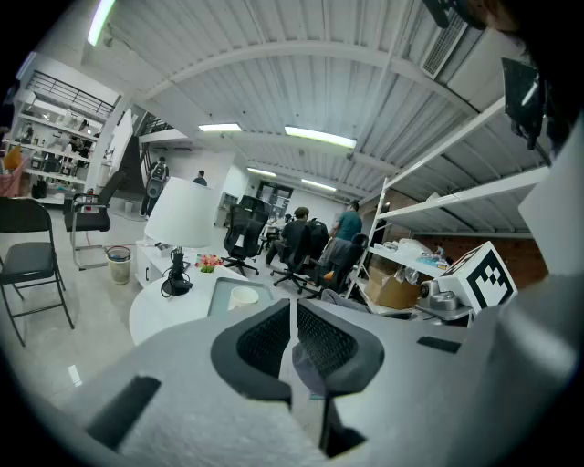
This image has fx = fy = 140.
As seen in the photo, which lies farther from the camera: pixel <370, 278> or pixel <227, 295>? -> Pixel <370, 278>.
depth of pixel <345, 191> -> 4.69m.
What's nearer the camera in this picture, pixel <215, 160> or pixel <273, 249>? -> Pixel <273, 249>.
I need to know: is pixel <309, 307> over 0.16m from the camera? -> No.
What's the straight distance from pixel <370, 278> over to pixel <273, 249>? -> 1.81m.
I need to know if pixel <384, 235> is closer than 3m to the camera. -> Yes.
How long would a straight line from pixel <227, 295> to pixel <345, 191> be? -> 5.04m.
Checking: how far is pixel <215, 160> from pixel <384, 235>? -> 5.30m.
